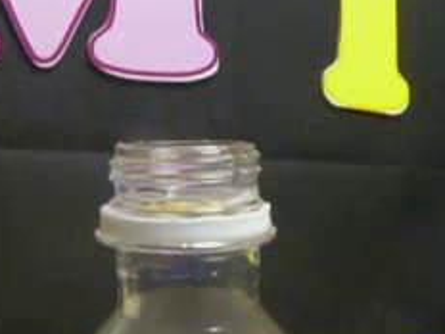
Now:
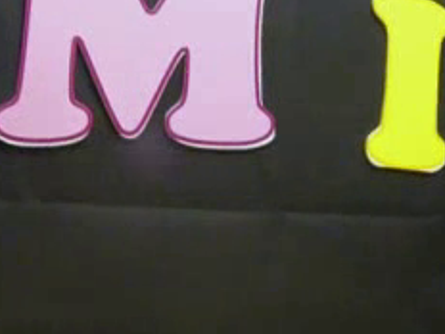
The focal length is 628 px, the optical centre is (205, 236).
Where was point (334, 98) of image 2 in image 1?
[283, 31]
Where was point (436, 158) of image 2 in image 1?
[398, 99]
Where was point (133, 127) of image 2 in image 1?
[49, 54]
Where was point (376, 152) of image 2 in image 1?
[334, 90]
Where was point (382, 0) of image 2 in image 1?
out of view
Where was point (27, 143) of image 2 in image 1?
out of view
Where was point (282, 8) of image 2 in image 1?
out of view
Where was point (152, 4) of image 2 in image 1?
out of view
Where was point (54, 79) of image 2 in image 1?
out of view
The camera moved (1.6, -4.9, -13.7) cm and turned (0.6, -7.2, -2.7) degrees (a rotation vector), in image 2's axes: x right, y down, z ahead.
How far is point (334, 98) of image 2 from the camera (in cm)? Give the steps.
In image 1: (283, 31)
Lens distortion: too large to triangulate
Depth by eye ≈ 81.3 cm
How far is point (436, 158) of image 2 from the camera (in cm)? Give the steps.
In image 1: (398, 99)
Lens distortion: too large to triangulate
Depth by eye ≈ 90.7 cm
